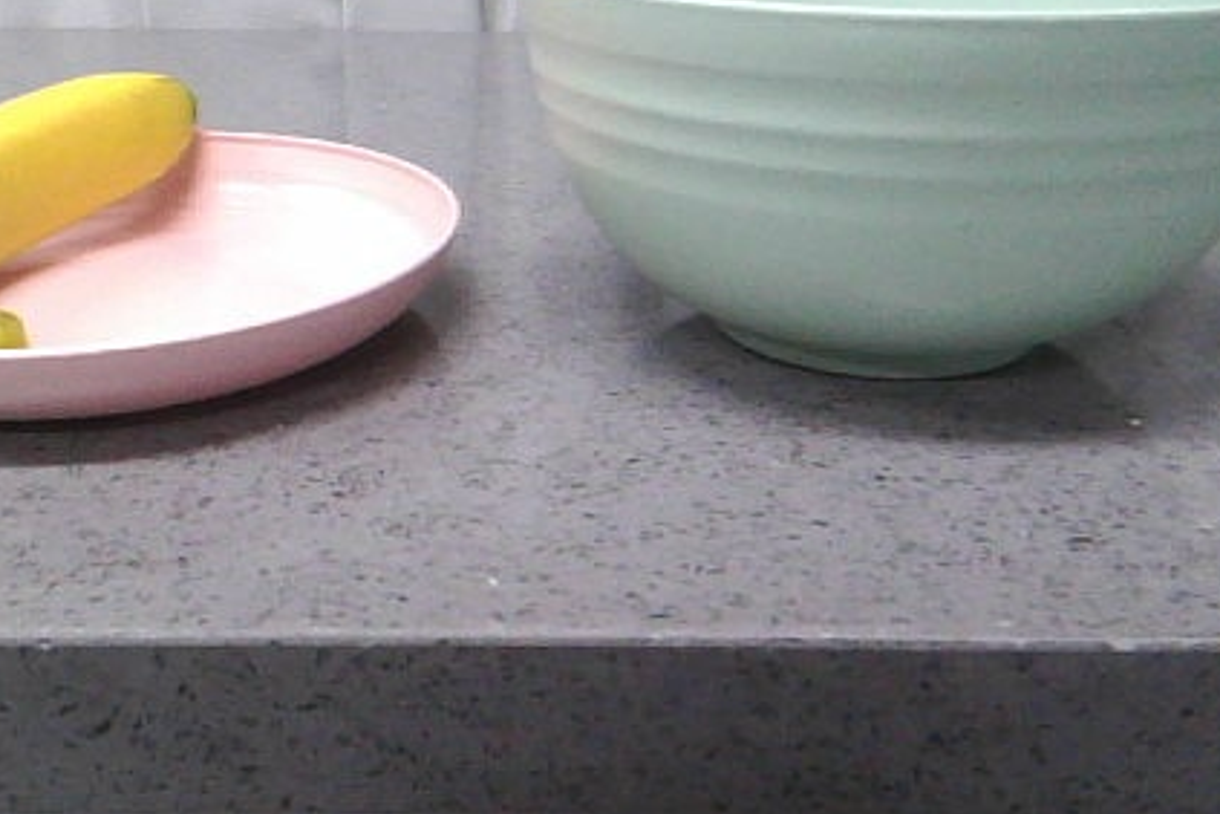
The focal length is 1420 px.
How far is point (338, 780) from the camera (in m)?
0.262
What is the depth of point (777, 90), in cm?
28.2
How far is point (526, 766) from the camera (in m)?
0.261
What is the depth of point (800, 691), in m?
0.254
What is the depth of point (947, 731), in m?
0.257
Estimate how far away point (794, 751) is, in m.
0.259
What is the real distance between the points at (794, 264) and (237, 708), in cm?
14.8
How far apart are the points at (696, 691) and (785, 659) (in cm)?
1.7
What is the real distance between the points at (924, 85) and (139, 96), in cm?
25.8
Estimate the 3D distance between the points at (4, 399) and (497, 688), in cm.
12.8
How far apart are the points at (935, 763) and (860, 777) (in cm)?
1.4
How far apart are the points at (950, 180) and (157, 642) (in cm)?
17.6
